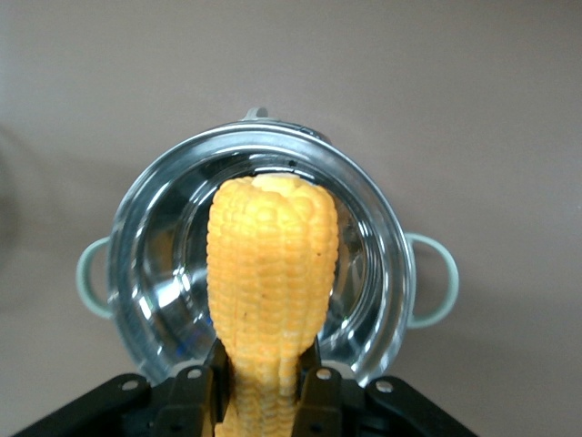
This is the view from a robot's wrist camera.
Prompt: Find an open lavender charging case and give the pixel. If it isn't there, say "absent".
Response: absent

Prompt: Where in the image do you see the pot, and how far from the camera (in centimeters)? If it isn't there, say "absent".
Response: [382, 273], 27.0 cm

Prompt: Locate the corn with one point. If it isn't there, say "absent".
Response: [272, 273]

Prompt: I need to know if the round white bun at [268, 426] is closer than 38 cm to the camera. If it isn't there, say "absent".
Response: absent

